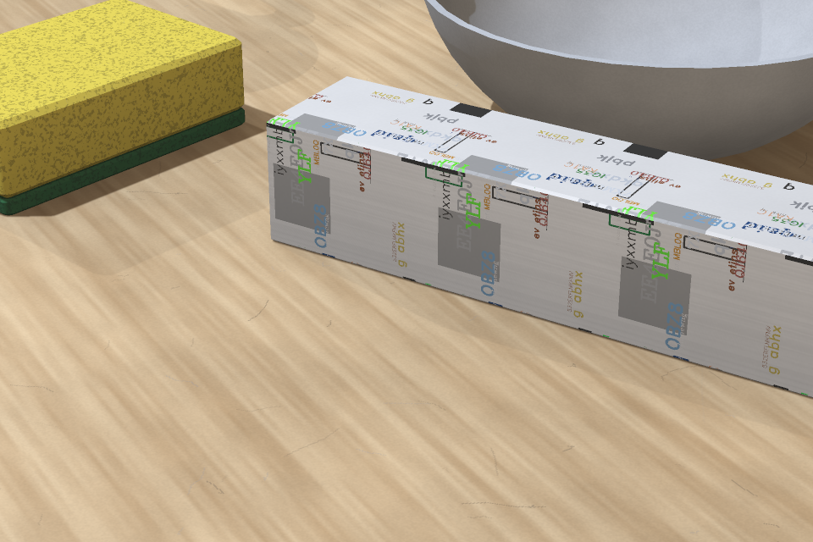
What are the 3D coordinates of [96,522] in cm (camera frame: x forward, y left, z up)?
(44.6, 7.6, -6.2)

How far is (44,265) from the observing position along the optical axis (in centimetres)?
56.8

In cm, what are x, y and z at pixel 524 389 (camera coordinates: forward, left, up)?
(50.2, -3.3, -3.3)

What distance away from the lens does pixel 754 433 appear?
482mm

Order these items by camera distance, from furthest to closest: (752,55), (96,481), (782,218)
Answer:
(752,55) > (782,218) > (96,481)

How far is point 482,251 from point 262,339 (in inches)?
2.77

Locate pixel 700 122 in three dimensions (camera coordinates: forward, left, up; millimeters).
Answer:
(589, -96, 48)

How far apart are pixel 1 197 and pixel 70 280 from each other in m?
0.056

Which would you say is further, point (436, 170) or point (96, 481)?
point (436, 170)

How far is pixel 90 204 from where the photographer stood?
1.993ft

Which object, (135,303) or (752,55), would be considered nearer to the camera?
(135,303)

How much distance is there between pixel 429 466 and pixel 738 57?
0.962 feet

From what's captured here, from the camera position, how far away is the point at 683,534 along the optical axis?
0.441 m

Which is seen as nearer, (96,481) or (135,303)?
(96,481)

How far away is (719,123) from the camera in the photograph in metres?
0.591

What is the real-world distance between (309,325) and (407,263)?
0.041m

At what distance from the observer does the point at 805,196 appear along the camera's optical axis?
0.514 m

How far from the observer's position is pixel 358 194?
55.5cm

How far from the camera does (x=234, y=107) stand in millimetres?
660

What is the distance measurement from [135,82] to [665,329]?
0.214 metres

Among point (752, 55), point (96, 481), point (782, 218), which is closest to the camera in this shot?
point (96, 481)

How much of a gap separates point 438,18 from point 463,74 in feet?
0.302

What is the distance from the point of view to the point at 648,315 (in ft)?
1.690
